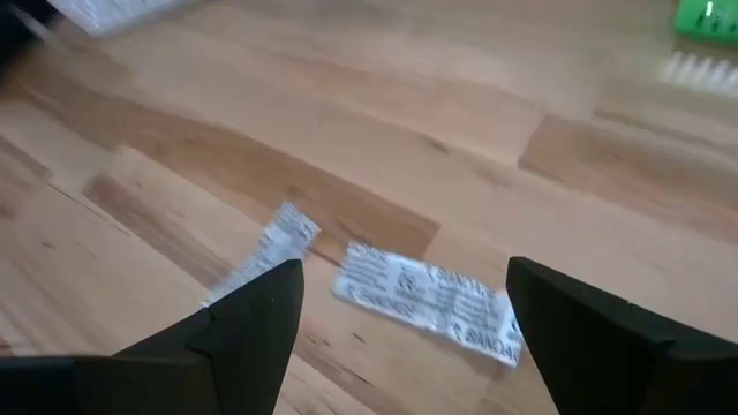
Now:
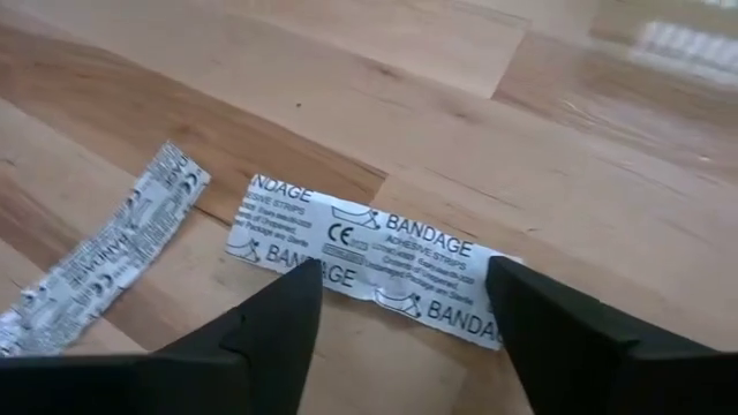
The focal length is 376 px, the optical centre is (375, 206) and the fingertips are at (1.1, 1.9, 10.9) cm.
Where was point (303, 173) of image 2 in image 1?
[382, 224]
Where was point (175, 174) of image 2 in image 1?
[295, 226]
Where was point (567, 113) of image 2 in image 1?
[575, 179]
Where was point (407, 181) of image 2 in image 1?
[456, 230]
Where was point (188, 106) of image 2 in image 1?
[294, 172]
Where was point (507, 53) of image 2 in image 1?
[529, 131]
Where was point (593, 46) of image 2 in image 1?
[598, 126]
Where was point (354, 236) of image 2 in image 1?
[416, 284]
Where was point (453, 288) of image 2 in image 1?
[483, 321]
